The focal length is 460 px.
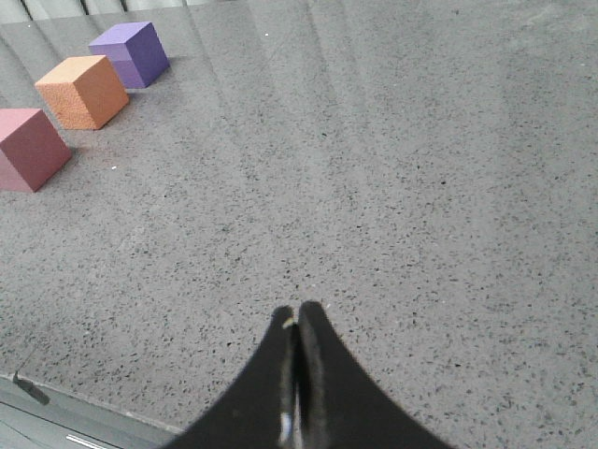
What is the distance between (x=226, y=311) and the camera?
0.985ft

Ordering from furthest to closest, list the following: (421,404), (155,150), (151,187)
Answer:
(155,150) → (151,187) → (421,404)

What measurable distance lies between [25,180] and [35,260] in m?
0.11

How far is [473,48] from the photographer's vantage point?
47.6 centimetres

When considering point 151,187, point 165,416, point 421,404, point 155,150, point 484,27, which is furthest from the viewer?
point 484,27

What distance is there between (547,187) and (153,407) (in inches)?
11.32

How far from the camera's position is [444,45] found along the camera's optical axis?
0.49m

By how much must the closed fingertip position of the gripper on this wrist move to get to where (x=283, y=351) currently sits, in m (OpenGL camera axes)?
(-0.005, 0.006, 0.028)

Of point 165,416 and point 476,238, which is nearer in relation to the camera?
point 165,416

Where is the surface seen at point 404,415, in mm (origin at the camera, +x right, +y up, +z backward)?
(16, -30, -69)

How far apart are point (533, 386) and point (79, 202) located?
38.8 cm

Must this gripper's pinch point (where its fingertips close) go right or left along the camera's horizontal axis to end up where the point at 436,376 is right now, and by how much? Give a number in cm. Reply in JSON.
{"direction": "right", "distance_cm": 7.0}

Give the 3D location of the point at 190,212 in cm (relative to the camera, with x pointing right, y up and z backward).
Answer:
(-8.8, 0.1, -38.3)

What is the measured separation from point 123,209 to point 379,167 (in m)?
0.23

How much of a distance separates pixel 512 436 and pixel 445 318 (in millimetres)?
67

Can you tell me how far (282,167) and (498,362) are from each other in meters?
0.23

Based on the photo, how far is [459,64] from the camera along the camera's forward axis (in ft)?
1.50

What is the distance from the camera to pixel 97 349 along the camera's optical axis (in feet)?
0.99

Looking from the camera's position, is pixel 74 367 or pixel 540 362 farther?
pixel 74 367

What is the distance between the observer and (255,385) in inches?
3.04

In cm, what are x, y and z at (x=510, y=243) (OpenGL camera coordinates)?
(13.4, -1.9, -29.0)

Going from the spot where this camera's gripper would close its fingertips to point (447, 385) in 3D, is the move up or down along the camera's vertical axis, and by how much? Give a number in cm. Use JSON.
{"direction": "down", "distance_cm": 5.5}

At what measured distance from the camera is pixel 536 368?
9.13 inches

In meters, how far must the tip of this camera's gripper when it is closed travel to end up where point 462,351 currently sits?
0.16

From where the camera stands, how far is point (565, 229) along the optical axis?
289 mm

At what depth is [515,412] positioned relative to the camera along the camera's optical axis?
8.64 inches

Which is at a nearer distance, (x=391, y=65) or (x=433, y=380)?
(x=433, y=380)
